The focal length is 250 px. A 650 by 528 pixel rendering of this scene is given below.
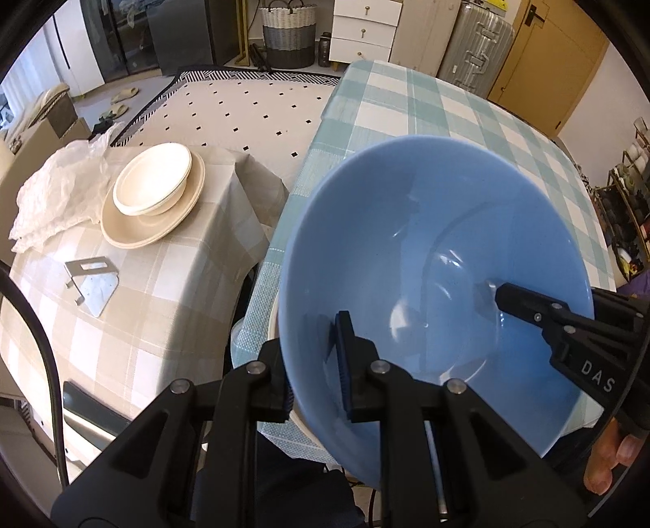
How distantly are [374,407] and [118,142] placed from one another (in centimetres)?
177.2

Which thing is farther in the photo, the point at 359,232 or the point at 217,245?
the point at 217,245

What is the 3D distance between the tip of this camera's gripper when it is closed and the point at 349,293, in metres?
0.034

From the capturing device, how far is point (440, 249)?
182 millimetres

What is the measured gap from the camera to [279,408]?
6.5cm

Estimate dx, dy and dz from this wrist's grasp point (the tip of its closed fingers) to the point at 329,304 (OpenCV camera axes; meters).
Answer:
(0.006, -0.007, 0.006)

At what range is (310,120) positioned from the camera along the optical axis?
3.808 feet

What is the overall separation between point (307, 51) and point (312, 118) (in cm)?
81.4

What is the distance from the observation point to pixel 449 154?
14.3cm

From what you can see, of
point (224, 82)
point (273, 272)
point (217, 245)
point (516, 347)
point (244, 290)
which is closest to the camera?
point (516, 347)

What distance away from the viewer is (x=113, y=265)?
327 millimetres

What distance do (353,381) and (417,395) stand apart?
22mm

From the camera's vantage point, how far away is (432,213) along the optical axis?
172 mm

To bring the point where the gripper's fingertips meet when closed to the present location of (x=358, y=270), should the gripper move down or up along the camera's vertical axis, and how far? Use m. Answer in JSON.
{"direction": "up", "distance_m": 0.025}

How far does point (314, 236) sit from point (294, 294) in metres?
0.030

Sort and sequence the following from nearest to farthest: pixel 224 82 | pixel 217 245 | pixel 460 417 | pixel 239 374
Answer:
pixel 460 417 → pixel 239 374 → pixel 217 245 → pixel 224 82

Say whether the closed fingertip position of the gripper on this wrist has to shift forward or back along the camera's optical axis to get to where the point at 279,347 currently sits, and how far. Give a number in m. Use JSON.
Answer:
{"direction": "back", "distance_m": 0.037}

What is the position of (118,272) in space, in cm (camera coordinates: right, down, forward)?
(-34.5, 3.0, 32.4)

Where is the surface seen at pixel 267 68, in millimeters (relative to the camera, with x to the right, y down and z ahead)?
(-389, -1377, 1445)

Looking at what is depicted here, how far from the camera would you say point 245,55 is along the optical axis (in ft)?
4.939

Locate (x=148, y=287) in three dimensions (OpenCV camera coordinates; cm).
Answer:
(-26.7, 5.1, 32.2)

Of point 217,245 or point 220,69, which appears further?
point 220,69

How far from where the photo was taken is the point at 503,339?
152mm

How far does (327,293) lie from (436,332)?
0.329 feet

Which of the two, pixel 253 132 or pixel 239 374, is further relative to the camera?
pixel 253 132

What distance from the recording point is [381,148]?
13.2 centimetres

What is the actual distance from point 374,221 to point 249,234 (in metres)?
0.435
